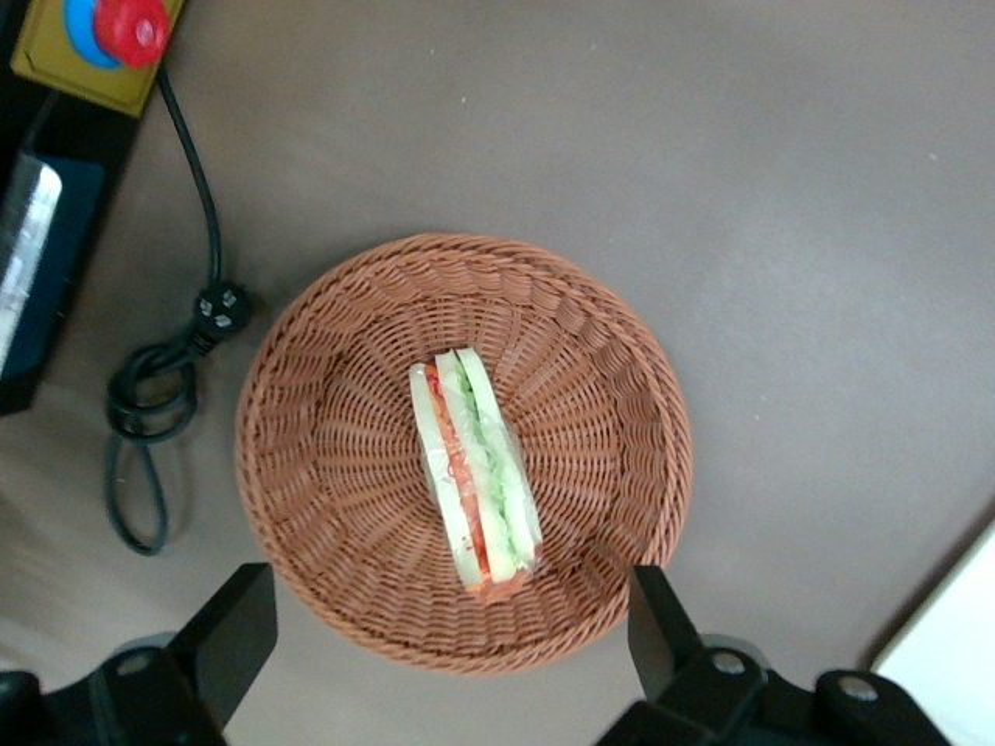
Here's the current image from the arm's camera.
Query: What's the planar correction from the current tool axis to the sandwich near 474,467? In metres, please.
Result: Go 0.002 metres left and 0.027 metres down.
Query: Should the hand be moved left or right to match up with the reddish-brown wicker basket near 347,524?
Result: That's left.
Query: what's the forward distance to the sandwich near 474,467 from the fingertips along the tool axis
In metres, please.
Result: 0.179 metres forward.
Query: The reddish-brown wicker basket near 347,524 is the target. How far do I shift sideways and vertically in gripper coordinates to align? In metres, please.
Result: Go 0.100 metres left and 0.099 metres down.
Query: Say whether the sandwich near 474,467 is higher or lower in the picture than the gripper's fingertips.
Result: In the picture, the sandwich near 474,467 appears higher than the gripper's fingertips.
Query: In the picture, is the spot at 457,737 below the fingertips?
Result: Yes.
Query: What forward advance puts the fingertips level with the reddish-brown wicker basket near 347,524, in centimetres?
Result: Roughly 26.8 centimetres ahead of the tips.
